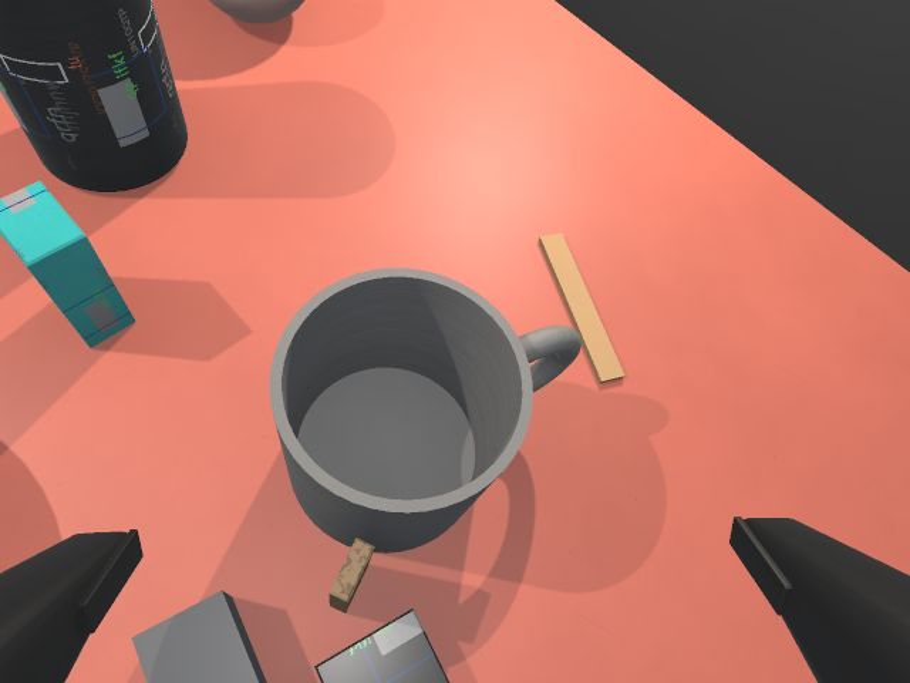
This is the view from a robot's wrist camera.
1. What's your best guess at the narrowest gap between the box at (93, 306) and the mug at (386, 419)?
~80 mm
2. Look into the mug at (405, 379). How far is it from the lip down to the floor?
~73 mm
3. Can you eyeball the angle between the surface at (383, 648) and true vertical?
~90°
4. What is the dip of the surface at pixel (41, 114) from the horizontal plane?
~90°
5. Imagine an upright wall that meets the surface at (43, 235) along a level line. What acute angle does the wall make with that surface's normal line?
~0°
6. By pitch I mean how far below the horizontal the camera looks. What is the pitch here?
~62°
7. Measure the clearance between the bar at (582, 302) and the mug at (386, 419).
~40 mm
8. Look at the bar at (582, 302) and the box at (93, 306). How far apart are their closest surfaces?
~191 mm
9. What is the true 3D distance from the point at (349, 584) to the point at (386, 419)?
~84 mm
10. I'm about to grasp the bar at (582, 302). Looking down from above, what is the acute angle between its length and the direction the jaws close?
~74°
